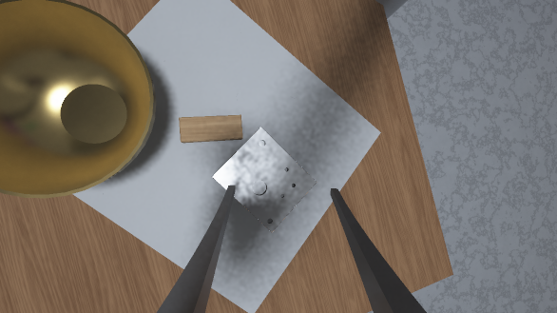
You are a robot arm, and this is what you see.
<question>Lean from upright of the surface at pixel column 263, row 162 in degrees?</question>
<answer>90°</answer>
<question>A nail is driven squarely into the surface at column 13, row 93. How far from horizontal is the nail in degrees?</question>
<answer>39°</answer>
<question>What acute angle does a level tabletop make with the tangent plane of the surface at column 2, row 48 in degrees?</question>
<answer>68°</answer>
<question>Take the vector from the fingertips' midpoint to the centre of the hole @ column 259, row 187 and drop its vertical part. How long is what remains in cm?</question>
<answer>1.2 centimetres</answer>
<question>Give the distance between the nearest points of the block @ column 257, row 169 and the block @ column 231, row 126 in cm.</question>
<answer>0.6 centimetres</answer>
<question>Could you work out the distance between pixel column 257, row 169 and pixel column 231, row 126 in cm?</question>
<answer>6.3 centimetres</answer>
